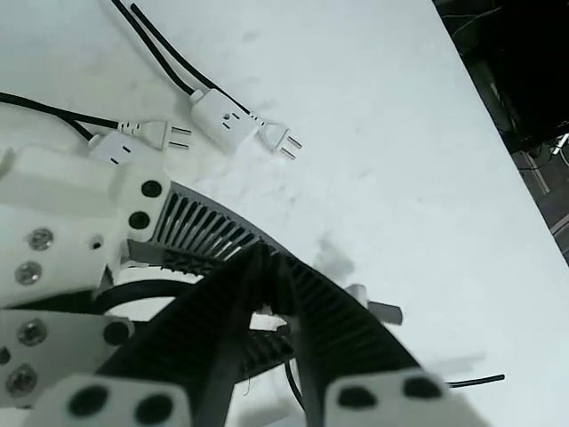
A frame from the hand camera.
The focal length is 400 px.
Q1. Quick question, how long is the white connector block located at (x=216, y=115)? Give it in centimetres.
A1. Approximately 4.7 centimetres

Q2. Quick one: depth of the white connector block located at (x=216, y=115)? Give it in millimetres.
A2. Approximately 285 millimetres

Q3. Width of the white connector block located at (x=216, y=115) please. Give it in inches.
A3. Approximately 1.2 inches

